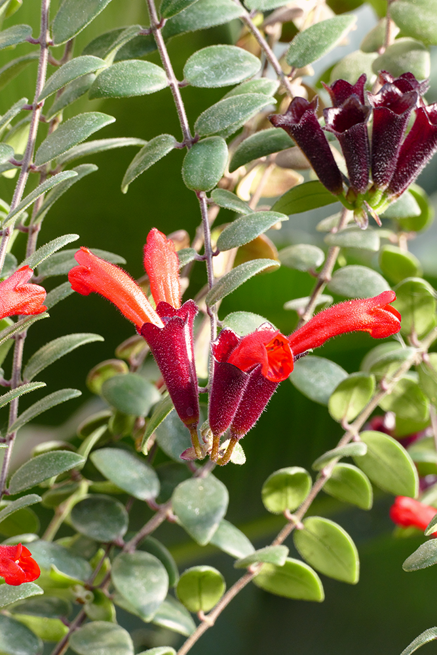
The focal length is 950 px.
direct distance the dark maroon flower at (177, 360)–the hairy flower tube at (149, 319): 11 mm
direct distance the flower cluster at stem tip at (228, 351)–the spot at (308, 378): 92 mm
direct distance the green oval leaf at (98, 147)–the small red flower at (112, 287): 46 mm
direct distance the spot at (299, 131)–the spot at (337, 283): 59 mm
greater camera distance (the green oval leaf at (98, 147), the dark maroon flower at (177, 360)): the green oval leaf
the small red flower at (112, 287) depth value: 181 mm
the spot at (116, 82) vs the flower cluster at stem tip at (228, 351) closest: the flower cluster at stem tip at (228, 351)
